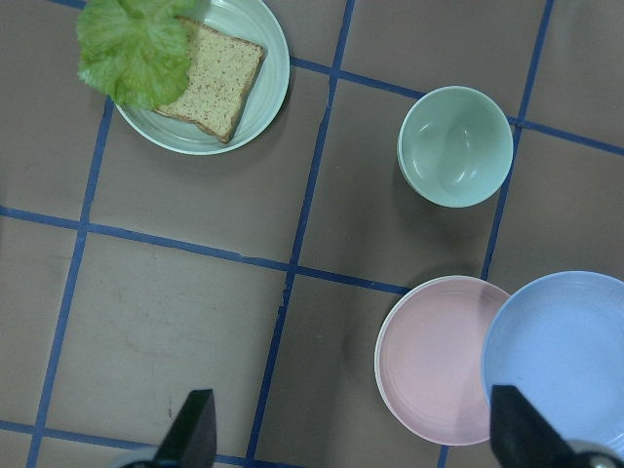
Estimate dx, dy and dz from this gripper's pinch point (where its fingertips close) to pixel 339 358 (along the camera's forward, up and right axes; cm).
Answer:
(39.3, -9.3, 1.8)

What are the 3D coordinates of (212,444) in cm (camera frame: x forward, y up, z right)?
(14.2, -6.6, -3.2)

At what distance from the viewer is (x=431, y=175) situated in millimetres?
553

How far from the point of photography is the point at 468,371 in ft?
1.862

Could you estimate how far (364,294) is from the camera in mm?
555

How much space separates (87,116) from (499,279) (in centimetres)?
53.2

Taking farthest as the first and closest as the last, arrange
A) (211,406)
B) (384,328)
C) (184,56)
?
(384,328) > (184,56) > (211,406)

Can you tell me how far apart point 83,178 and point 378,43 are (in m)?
0.380

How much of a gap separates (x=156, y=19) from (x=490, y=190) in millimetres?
415

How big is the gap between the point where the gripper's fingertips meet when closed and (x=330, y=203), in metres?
0.398

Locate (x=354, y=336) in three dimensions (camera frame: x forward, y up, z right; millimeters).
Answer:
(555, -124, 49)

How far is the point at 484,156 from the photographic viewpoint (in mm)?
541

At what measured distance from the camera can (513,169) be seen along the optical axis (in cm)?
57.6

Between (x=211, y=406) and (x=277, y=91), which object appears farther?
(x=277, y=91)

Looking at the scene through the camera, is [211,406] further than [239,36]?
No

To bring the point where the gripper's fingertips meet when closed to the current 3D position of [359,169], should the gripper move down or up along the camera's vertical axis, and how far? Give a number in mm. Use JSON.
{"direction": "up", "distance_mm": 139}

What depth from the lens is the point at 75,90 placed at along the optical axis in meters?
0.505

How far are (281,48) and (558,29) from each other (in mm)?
359

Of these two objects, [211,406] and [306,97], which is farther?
[306,97]

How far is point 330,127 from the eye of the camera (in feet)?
1.784

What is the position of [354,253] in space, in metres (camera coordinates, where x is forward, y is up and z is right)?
(0.552, -0.022, 0.049)

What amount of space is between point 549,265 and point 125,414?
0.553 metres

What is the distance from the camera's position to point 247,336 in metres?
0.537

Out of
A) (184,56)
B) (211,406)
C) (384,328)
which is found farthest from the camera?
(384,328)

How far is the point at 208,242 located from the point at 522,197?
0.398 m

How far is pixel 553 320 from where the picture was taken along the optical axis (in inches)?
20.48

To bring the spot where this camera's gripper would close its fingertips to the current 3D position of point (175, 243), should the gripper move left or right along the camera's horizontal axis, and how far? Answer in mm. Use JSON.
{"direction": "left", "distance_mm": 173}
